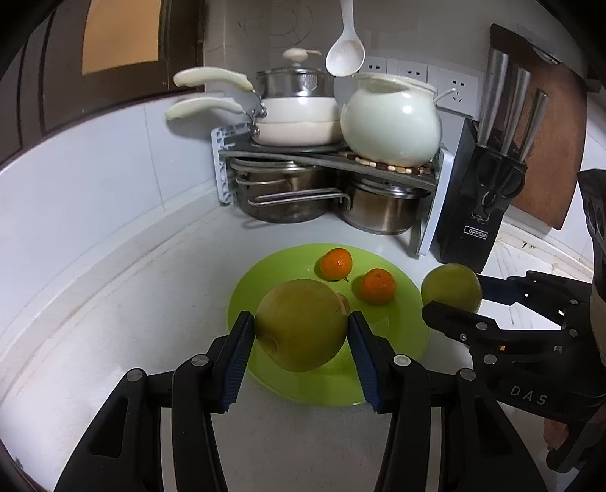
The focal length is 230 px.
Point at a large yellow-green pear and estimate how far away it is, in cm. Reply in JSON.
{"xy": [300, 326], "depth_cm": 9.9}
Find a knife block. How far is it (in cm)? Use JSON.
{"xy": [475, 212], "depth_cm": 26.6}
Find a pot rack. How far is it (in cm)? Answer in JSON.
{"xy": [333, 159], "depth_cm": 31.3}
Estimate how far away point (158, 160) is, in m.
0.314
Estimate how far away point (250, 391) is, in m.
0.181
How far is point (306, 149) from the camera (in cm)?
33.0
